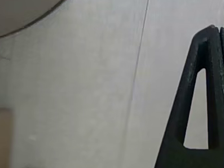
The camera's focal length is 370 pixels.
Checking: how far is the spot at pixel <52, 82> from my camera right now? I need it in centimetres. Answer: 70.7 cm
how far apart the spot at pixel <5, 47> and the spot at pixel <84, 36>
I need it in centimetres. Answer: 14.9 cm
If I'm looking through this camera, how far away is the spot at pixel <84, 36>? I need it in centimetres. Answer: 67.9 cm
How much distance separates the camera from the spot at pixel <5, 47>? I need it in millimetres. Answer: 717 mm
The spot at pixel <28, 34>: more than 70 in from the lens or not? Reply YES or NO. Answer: NO
